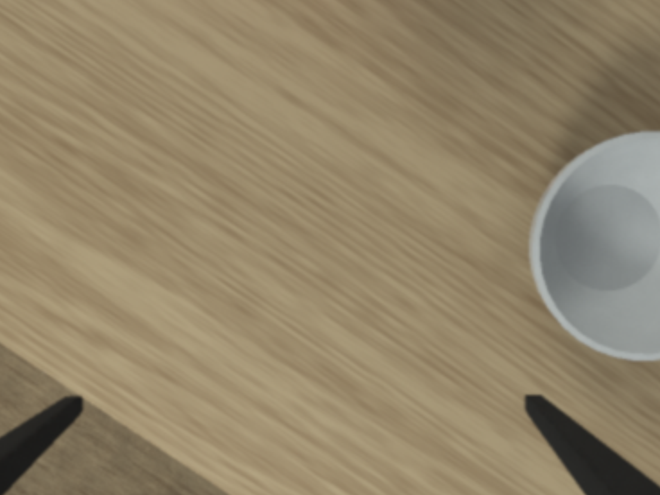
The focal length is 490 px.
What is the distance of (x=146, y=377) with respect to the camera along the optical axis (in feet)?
0.866

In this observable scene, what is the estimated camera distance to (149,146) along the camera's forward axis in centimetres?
24.6

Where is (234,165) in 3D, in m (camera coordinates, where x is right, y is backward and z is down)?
(-0.049, -0.247, -0.042)

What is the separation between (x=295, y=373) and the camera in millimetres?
263

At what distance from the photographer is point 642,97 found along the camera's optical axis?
0.786ft

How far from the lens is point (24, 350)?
0.262 metres

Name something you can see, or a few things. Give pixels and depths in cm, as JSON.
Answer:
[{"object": "bowl", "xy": [646, 244], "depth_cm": 24.7}]

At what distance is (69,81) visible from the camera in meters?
0.241

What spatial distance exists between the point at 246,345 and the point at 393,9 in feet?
0.612

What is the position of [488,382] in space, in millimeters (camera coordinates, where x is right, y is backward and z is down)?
(82, -263, 70)

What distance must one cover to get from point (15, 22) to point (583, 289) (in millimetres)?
316

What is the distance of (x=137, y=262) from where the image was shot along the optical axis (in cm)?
25.5

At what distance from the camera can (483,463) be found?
10.61 inches
